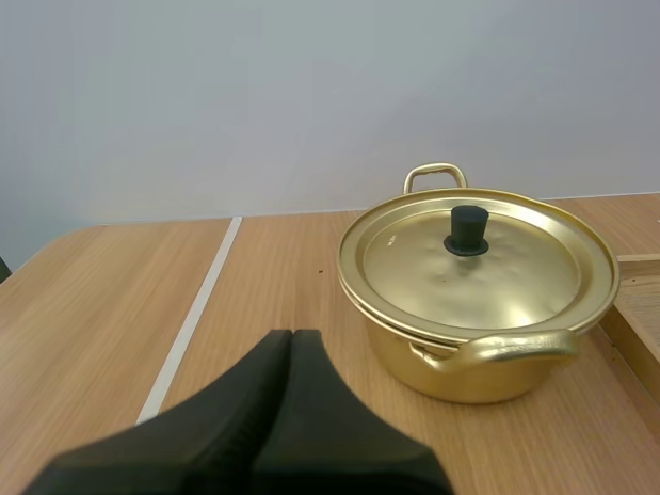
Query: Find the table and give the pixel. Not visible? Then just say 'unknown'.
Result: (96,299)
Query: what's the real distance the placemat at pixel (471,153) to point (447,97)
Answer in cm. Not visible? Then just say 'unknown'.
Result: unknown
Query: Report the depth value at point (22,57). Answer in cm.
Result: ~40 centimetres.
Query: If you measured straight from the lid at pixel (512,277) to point (30,141) with a ruler, what would you get in cm? Not visible? Then just say 'unknown'.
Result: ~50 centimetres.
